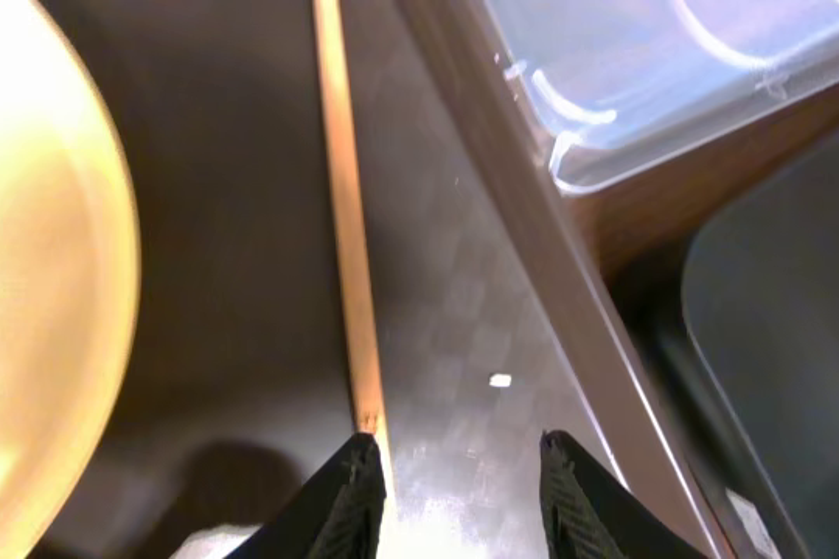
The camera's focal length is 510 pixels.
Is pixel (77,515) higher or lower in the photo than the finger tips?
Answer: lower
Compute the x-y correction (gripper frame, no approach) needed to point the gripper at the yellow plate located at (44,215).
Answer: left: 9 cm, then up: 4 cm
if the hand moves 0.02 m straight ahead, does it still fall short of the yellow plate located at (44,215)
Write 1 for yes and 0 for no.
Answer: 1
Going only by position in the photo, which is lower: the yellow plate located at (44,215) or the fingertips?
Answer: the fingertips
